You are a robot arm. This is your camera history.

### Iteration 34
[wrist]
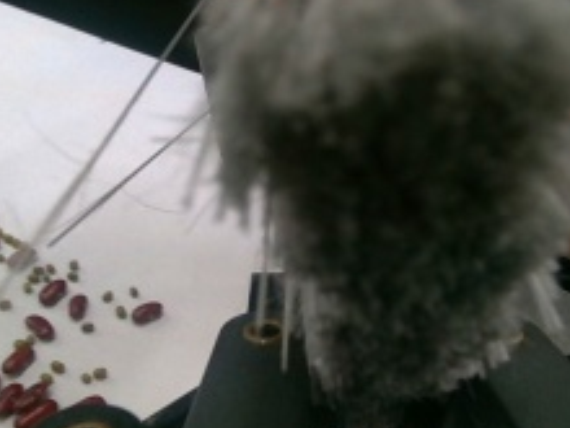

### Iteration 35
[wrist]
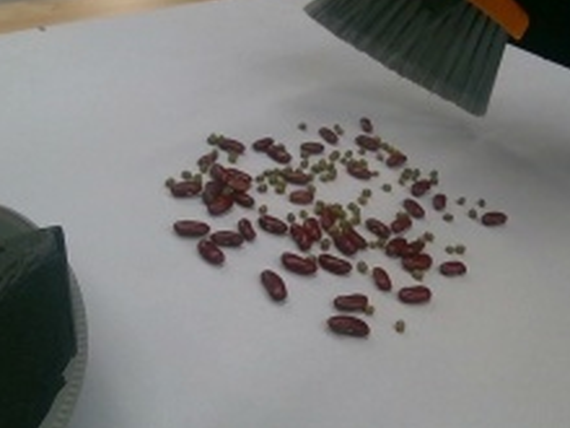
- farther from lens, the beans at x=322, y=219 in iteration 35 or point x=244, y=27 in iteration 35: point x=244, y=27 in iteration 35
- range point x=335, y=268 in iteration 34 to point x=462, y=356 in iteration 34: 0.8 in
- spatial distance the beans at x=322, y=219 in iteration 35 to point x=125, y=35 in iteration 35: 9.8 in
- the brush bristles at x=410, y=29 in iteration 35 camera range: 14.4 in
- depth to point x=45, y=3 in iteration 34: 40.2 in
